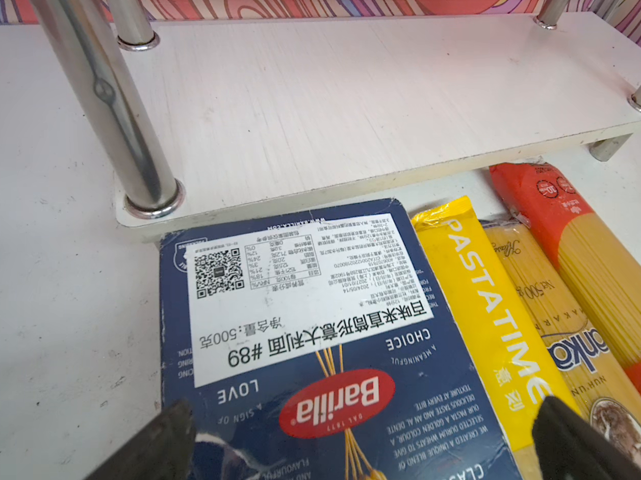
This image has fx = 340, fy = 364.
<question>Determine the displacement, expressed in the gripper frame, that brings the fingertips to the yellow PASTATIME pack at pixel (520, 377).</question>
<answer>right: 9.5 cm, down: 8.1 cm, forward: 8.3 cm</answer>
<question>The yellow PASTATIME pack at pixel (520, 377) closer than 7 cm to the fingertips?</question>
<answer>nope</answer>
